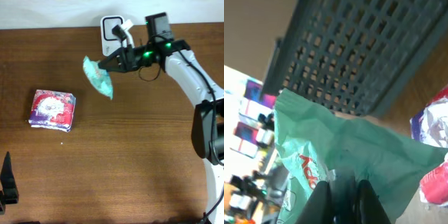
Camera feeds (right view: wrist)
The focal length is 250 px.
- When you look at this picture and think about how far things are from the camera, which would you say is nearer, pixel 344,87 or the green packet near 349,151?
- The green packet near 349,151.
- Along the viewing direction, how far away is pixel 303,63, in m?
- 0.478 metres.
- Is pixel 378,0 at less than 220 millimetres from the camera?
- No.
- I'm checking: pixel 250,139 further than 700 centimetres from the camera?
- No.
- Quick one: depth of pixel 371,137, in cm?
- 14.0 centimetres.
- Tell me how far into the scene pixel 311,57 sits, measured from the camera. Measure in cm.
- 47.4 centimetres.
